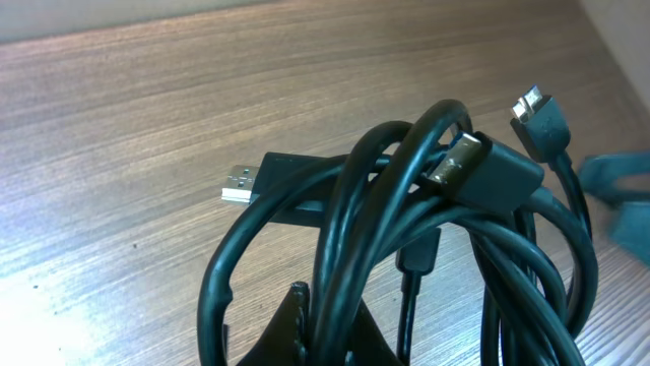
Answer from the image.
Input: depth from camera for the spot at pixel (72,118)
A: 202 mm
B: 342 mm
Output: B
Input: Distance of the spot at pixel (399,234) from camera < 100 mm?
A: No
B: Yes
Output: B
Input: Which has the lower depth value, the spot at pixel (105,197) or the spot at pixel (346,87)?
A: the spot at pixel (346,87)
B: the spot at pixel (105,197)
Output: B
